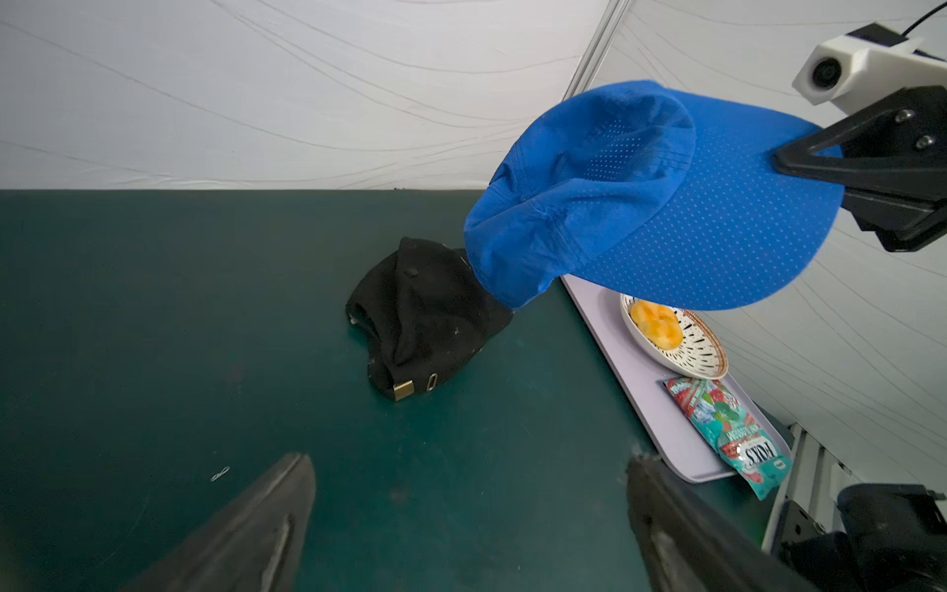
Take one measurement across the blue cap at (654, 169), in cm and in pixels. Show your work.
True size: about 13.9 cm
Edge pixels: (653, 301), (655, 83)
Apparent size = sqrt((655 - 653)^2 + (301 - 83)^2) = 218 px
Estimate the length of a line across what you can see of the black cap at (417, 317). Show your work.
True size: about 16.7 cm
Edge pixels: (371, 269), (463, 365)
Apparent size = sqrt((463 - 371)^2 + (365 - 269)^2) = 133 px
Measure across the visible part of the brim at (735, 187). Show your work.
True size: about 13.2 cm
Edge pixels: (671, 305), (777, 113)
Apparent size = sqrt((777 - 671)^2 + (305 - 113)^2) = 219 px
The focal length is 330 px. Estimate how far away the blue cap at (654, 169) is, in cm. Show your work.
Depth = focal length * true size / apparent size = 330 * 13.9 / 218 = 21.0 cm
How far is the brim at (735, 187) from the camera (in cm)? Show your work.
Depth = focal length * true size / apparent size = 330 * 13.2 / 219 = 19.9 cm
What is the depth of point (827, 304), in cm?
53.8
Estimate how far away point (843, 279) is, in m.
0.519
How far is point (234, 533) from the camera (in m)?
0.066
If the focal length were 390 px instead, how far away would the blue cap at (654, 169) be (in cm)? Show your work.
Depth = focal length * true size / apparent size = 390 * 13.9 / 218 = 24.9 cm
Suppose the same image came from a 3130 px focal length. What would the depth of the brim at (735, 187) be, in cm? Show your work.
Depth = focal length * true size / apparent size = 3130 * 13.2 / 219 = 188.7 cm
